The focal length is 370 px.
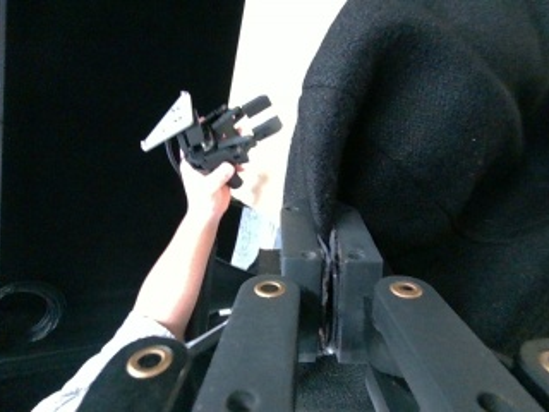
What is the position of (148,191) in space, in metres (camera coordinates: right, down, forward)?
(-0.471, -0.055, 1.407)

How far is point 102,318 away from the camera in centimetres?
151.8

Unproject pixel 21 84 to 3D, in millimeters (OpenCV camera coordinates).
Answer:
(-750, -359, 1113)

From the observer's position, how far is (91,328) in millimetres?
1515

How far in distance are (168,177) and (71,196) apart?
0.335 m

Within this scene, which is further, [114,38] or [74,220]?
[74,220]

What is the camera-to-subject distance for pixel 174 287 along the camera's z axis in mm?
577

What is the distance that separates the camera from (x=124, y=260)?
1.468 metres

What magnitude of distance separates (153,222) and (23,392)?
0.713m

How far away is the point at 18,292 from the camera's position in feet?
4.356

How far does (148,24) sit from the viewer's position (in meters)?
1.203

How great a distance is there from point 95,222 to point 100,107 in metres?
0.413

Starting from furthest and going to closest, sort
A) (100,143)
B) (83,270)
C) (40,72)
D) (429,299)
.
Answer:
1. (83,270)
2. (100,143)
3. (40,72)
4. (429,299)

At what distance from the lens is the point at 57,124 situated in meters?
1.193

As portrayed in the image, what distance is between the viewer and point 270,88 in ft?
1.948

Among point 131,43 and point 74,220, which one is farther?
point 74,220

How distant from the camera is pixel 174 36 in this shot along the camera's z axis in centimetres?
125.0

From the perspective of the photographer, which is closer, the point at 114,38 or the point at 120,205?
the point at 114,38

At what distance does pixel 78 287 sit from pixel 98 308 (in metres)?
0.128

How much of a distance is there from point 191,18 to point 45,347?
1.272 metres

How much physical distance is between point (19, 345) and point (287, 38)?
4.735ft

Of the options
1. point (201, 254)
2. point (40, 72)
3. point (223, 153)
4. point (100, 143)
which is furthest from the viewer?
point (100, 143)

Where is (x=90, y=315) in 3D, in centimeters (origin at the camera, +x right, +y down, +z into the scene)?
(-73.1, 43.2, 148.8)
